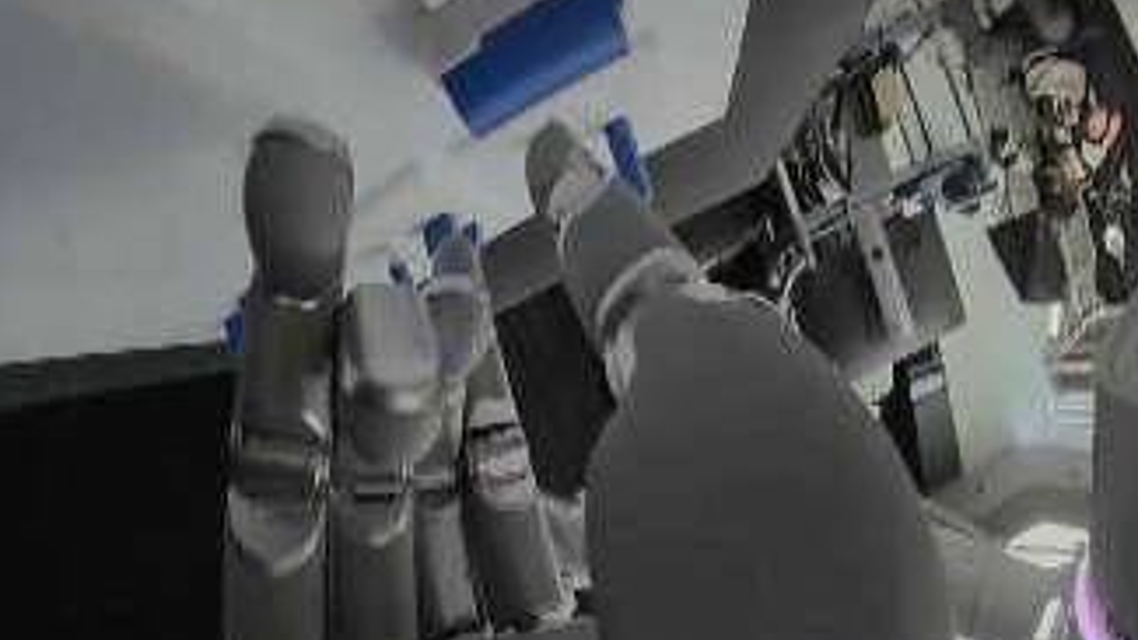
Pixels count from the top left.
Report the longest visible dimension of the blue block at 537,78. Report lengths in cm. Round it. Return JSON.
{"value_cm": 6}
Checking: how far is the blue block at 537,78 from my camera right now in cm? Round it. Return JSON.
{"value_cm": 14}
